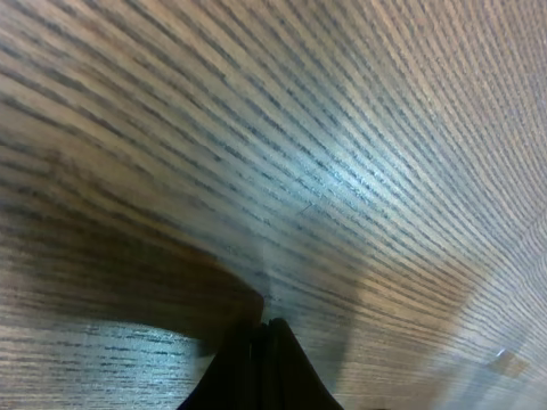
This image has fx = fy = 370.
Q1. Which is nearer to the camera, would you say: the spot at pixel [537, 285] or the spot at pixel [41, 294]? Use a full sentence.
A1. From the camera's viewpoint, the closer of the spot at pixel [537, 285] and the spot at pixel [41, 294] is the spot at pixel [41, 294].

Q2. Which is nearer to the camera, would you say: the spot at pixel [228, 92] or the spot at pixel [157, 346]? Use a full sentence.
A2. From the camera's viewpoint, the closer of the spot at pixel [228, 92] and the spot at pixel [157, 346] is the spot at pixel [228, 92].

Q3. How far does the camera sit from the spot at pixel [71, 312] in cm? Use a full sentence.
A3. Relative to the camera, the spot at pixel [71, 312] sits at a depth of 6.9 cm.

Q4. Depth to the spot at pixel [22, 169], please. (in cm) Use a full sentence.
A4. The spot at pixel [22, 169] is at a depth of 5.3 cm.

Q5. how far apart the spot at pixel [22, 169] and the spot at pixel [537, 285]
(in cm) Use a full sentence.
A5. The distance from the spot at pixel [22, 169] to the spot at pixel [537, 285] is 23.0 cm.

Q6. How far back from the lens is the spot at pixel [73, 278] in cm? Use a full sentence.
A6. The spot at pixel [73, 278] has a depth from the camera of 6.6 cm.

Q7. How far is the spot at pixel [71, 312] to the spot at pixel [41, 294] in cm? Use a full sentence.
A7. The spot at pixel [41, 294] lies at a distance from the spot at pixel [71, 312] of about 0.7 cm.

